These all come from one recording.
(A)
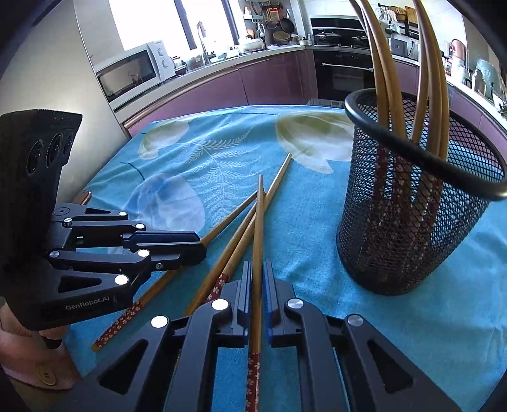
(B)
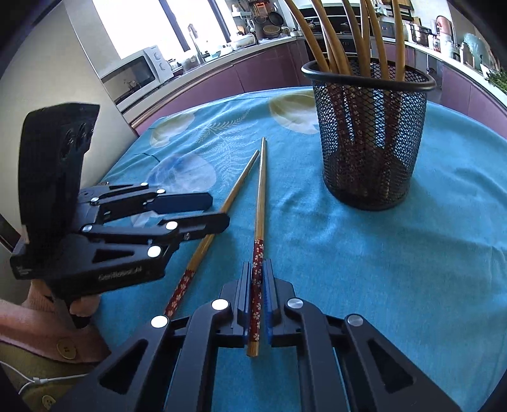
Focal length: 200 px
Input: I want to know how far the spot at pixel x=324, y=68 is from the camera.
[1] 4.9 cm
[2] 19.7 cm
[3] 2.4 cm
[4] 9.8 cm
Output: [4] 9.8 cm
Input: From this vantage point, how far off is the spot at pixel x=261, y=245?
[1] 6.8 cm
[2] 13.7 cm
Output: [2] 13.7 cm
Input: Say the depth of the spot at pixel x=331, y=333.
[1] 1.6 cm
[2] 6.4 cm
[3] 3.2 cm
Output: [2] 6.4 cm
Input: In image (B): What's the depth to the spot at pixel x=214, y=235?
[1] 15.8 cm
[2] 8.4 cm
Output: [1] 15.8 cm
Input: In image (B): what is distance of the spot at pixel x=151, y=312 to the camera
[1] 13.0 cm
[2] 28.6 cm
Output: [1] 13.0 cm
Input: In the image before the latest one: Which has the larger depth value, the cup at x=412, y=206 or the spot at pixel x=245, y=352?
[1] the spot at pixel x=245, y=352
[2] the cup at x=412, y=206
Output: [1] the spot at pixel x=245, y=352
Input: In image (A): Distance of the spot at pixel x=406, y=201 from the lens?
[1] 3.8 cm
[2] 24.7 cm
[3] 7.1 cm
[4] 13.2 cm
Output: [3] 7.1 cm
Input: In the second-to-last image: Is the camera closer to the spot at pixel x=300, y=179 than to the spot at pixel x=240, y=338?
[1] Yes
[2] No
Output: [2] No
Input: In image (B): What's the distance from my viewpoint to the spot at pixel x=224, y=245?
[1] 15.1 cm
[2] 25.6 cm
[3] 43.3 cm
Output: [1] 15.1 cm
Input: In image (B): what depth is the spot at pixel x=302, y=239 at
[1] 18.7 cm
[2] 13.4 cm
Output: [2] 13.4 cm
